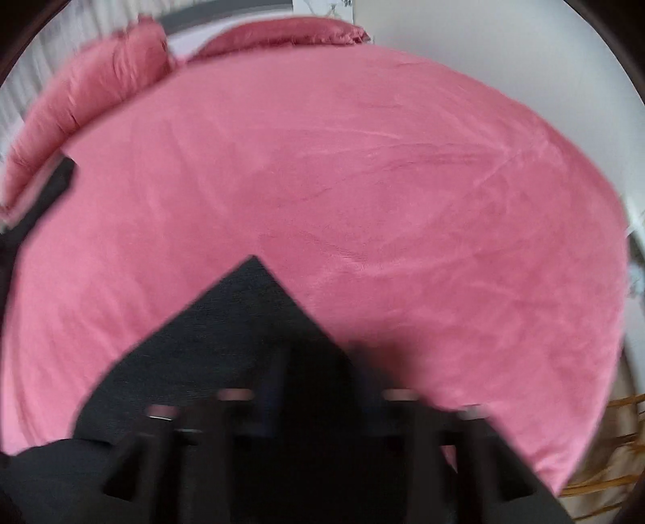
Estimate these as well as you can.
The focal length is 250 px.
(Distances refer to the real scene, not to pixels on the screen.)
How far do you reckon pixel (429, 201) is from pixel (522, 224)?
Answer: 9.6 cm
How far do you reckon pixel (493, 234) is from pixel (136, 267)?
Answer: 26.8 cm
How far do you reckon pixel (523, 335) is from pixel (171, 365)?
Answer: 21.7 cm
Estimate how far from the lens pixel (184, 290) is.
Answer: 13.7 cm
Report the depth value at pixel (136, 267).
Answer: 14.5 cm
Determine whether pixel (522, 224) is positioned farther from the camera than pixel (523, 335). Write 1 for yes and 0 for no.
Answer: 1
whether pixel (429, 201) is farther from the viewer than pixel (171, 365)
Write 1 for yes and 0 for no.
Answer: 1
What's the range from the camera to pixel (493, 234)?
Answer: 15.0 cm
